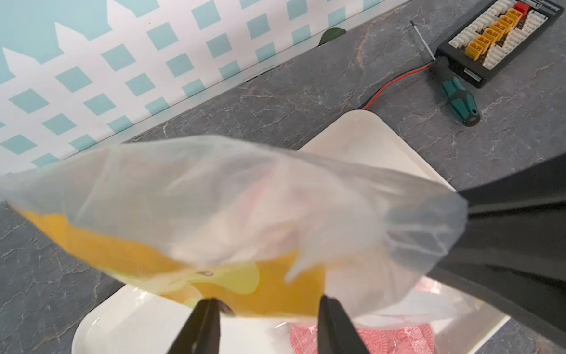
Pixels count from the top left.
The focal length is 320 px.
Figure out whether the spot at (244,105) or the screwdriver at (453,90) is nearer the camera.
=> screwdriver at (453,90)
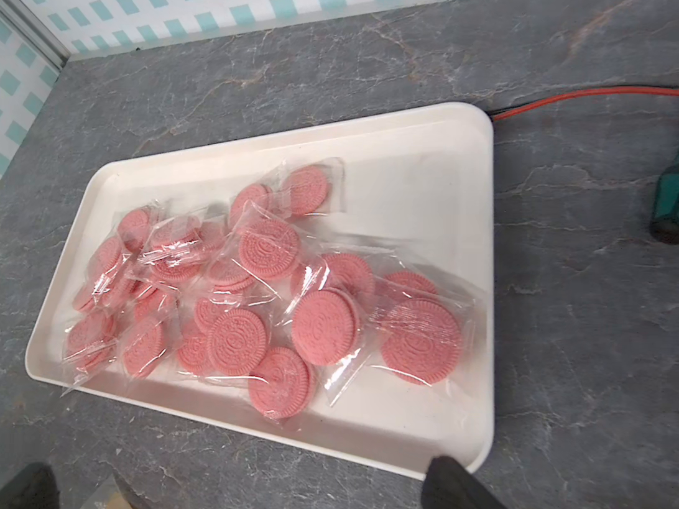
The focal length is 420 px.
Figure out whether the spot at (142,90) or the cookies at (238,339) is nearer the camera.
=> cookies at (238,339)
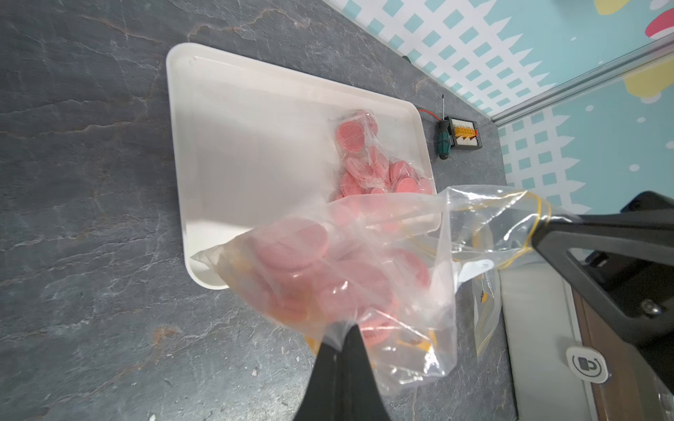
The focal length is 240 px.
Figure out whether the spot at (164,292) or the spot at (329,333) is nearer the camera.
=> spot at (329,333)
